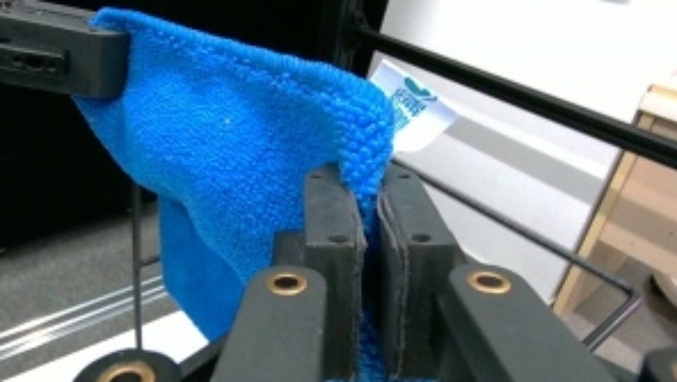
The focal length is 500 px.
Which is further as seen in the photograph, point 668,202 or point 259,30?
point 259,30

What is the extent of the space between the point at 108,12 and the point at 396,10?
56.76 inches

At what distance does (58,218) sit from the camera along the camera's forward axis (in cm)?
131.0

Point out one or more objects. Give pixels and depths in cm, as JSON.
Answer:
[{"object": "cloth", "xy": [227, 156], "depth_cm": 15.0}]

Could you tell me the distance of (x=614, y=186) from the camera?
121.9cm

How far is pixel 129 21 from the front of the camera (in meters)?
0.165

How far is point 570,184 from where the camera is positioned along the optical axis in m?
1.271

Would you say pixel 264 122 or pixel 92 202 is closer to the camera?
pixel 264 122

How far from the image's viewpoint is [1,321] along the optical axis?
1175 millimetres

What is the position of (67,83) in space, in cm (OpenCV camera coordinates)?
(-9.3, -3.7, 16.4)

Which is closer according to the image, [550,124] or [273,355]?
[273,355]

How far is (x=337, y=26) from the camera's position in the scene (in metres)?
1.296

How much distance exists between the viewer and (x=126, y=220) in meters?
1.583

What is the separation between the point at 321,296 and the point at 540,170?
1358 mm

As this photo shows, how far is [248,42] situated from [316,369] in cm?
141.6

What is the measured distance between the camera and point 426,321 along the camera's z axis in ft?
0.271

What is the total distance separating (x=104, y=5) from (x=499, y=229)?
3.888 feet

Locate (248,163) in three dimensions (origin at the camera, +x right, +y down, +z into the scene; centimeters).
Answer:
(-2.7, -0.8, 14.5)
